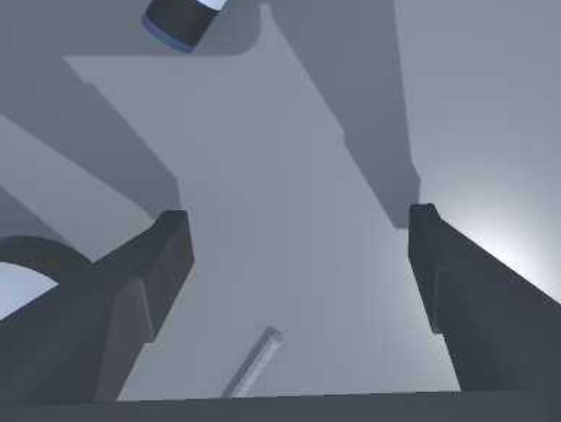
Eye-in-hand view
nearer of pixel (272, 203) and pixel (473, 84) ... Pixel (473, 84).
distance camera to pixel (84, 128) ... 13.7 cm.
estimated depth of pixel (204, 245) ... 15.2 cm.
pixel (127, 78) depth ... 12.8 cm.
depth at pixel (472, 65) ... 11.4 cm.
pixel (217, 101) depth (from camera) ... 12.8 cm.
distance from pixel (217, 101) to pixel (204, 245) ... 4.9 cm.
